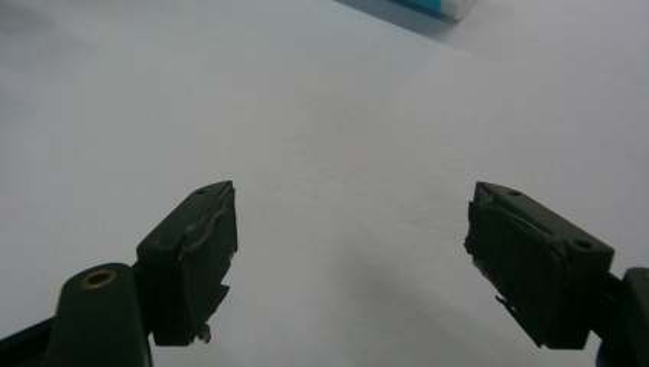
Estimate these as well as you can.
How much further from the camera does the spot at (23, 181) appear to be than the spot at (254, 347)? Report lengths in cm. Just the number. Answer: 3.8
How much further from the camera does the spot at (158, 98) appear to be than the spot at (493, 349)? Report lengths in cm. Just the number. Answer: 6.6
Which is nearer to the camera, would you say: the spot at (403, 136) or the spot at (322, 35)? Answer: spot at (403, 136)
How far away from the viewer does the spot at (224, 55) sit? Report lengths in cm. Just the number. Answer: 21.8
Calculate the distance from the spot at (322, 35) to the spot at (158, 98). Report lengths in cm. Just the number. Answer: 11.3
